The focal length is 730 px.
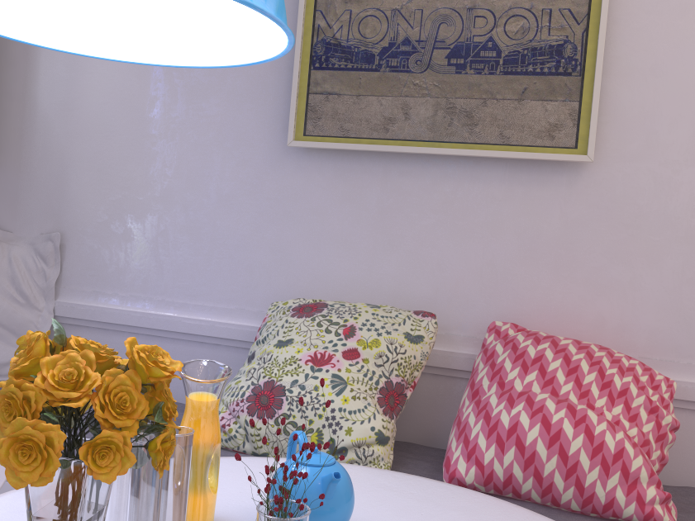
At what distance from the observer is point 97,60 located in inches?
107

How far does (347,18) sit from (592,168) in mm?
915

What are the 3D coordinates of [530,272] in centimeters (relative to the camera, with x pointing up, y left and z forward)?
(-4, -57, 229)

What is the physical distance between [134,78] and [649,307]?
75.8 inches

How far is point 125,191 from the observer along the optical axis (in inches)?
106

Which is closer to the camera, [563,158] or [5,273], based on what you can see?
[563,158]

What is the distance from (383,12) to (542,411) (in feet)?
4.37

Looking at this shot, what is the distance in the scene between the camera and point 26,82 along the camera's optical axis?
9.19ft

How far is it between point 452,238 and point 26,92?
1.73 m

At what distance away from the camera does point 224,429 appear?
2043mm

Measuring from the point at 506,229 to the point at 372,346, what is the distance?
59 cm

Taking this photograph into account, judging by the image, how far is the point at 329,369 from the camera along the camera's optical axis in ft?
6.69

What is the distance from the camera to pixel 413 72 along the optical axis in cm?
232

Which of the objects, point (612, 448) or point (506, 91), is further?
point (506, 91)

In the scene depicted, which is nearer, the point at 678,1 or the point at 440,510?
the point at 440,510

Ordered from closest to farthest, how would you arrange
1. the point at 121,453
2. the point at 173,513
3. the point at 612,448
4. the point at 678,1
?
1. the point at 121,453
2. the point at 173,513
3. the point at 612,448
4. the point at 678,1

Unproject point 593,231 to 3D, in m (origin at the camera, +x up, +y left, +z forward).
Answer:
(0.09, -0.75, 2.24)

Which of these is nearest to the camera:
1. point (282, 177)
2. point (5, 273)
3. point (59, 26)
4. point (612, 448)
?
point (59, 26)

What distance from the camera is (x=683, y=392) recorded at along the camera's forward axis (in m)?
2.15

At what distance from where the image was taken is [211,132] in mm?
2587

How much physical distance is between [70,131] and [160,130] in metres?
0.38

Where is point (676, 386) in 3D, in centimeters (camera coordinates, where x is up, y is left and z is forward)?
(-35, -90, 202)

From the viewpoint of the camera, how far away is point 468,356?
2326 mm
